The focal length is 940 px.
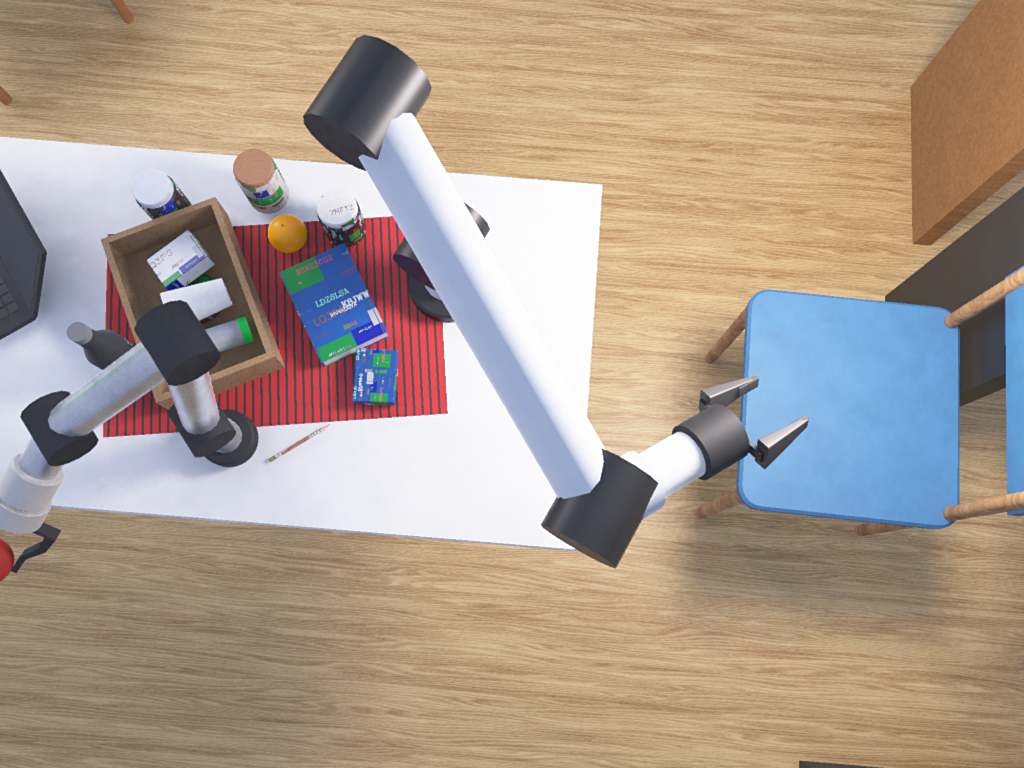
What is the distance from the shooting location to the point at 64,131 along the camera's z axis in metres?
2.444

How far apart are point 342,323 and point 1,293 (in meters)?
0.589

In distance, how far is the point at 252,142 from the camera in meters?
2.441

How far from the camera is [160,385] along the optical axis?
153.3cm

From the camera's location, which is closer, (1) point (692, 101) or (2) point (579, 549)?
(2) point (579, 549)

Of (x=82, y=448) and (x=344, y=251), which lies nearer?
(x=82, y=448)

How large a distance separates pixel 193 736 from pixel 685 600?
115.8 cm

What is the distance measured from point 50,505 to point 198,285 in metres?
0.415

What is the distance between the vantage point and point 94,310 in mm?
1621

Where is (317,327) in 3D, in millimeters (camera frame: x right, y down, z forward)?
(-326, -95, 1585)

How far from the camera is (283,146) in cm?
244.0

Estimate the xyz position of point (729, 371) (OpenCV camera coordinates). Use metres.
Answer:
(0.534, -0.031, 2.317)

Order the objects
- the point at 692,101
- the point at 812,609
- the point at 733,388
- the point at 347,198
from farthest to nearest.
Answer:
1. the point at 692,101
2. the point at 812,609
3. the point at 347,198
4. the point at 733,388

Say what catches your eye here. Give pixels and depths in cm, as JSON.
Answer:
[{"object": "jar", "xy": [158, 194], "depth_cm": 154.7}, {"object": "pencil", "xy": [298, 443], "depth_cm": 156.6}]

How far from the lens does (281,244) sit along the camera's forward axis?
1.598 meters

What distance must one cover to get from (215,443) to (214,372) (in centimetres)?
22.0

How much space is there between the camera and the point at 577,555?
221.7 cm

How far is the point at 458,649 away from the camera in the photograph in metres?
2.169
